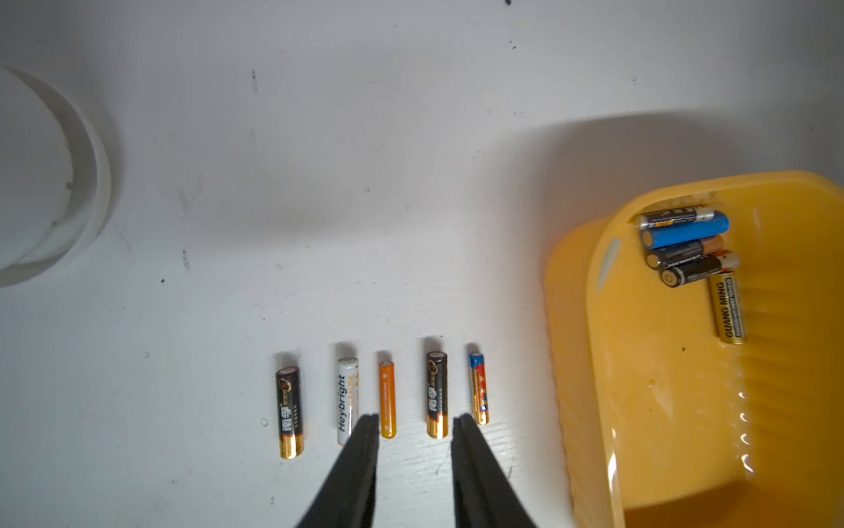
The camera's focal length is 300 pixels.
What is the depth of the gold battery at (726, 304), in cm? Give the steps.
Actual span ≈ 4.7 cm
Edges: (721, 273), (732, 343)
Apparent span = sqrt((732 - 721)^2 + (343 - 273)^2) = 71 px
Distance from the camera = focal length * actual span / apparent span = 300 * 4.7 / 71 = 19.9 cm
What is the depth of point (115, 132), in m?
0.188
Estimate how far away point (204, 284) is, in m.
0.191
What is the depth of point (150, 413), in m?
0.188
